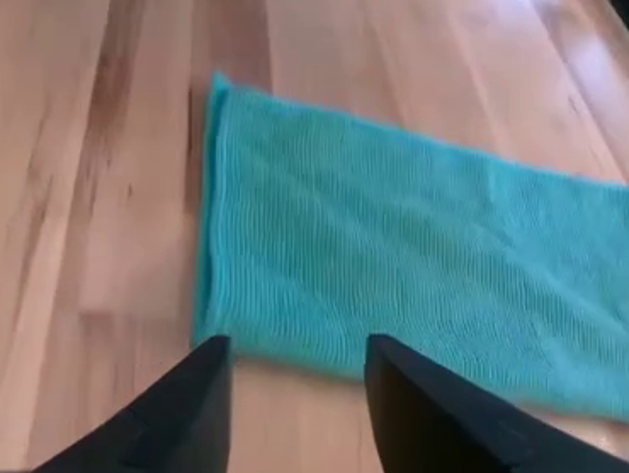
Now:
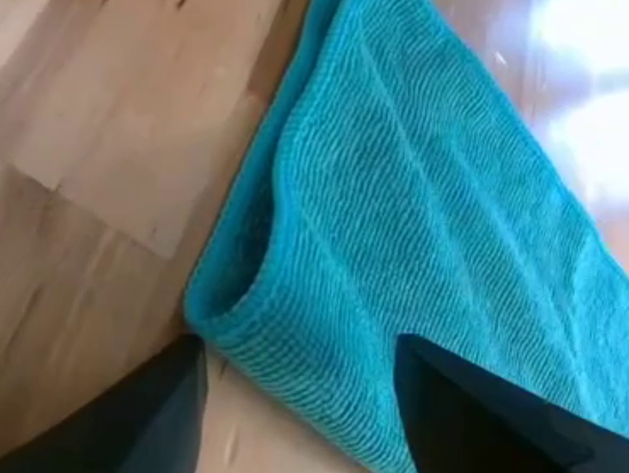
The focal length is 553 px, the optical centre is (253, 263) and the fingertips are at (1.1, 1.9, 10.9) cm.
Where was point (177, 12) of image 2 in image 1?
[130, 198]
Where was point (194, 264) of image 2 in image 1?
[192, 314]
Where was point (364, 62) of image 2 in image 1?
[247, 156]
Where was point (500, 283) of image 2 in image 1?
[415, 232]
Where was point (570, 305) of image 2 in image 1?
[496, 218]
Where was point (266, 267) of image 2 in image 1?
[213, 299]
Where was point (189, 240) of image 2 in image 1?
[185, 303]
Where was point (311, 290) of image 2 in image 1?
[253, 296]
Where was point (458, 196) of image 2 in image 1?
[357, 197]
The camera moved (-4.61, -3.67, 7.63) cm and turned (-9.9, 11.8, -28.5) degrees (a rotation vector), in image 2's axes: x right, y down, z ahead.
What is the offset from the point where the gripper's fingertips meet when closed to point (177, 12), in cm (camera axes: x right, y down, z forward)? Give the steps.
In image 1: (130, 198)
Lens distortion: small
Corrected for the turn = (130, 198) rotated by (9.9, -11.8, 28.5) degrees = (76, 7)
Parallax in x = 76 − 177 = -101 px
Pixels from centre = 76 − 253 = -177 px
Depth = (focal length × move right − pixels from centre × move ahead) ÷ parallax = (553 × (-4.61) − (-177) × 7.63) ÷ (-101) = (-2549.33 − (-1350.51)) ÷ (-101) = -1198.82 ÷ (-101) = 11.9 cm
Right of the camera = (x − centre x) × depth ÷ focal length = (177 − 253) × 11.9 ÷ 553 = -1.6 cm
Down from the camera = (y − centre y) × depth ÷ focal length = (12 − 263) × 11.9 ÷ 553 = -5.4 cm
Offset = (right, down, depth) − fingertips = (-1.6, -5.4, 11.9) − (1.1, 1.9, 10.9) = (-2.7, -7.3, 1.0) cm
Between the fingers? no
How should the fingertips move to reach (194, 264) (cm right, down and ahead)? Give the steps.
In image 1: (192, 314)
Lens distortion: small
Corrected for the turn = (192, 314) rotated by (9.9, -11.8, 28.5) degrees = (82, 156)
Parallax in x = 82 − 194 = -112 px
Pixels from centre = 82 − 253 = -171 px
Depth = (focal length × move right − pixels from centre × move ahead) ÷ parallax = (553 × (-4.61) − (-171) × 7.63) ÷ (-112) = (-2549.33 − (-1304.73)) ÷ (-112) = -1244.6 ÷ (-112) = 11.1 cm
Right of the camera = (x − centre x) × depth ÷ focal length = (194 − 253) × 11.1 ÷ 553 = -1.2 cm
Down from the camera = (y − centre y) × depth ÷ focal length = (264 − 263) × 11.1 ÷ 553 = 0.0 cm
Offset = (right, down, depth) − fingertips = (-1.2, 0.0, 11.1) − (1.1, 1.9, 10.9) = (-2.3, -1.9, 0.2) cm
Between the fingers? maybe
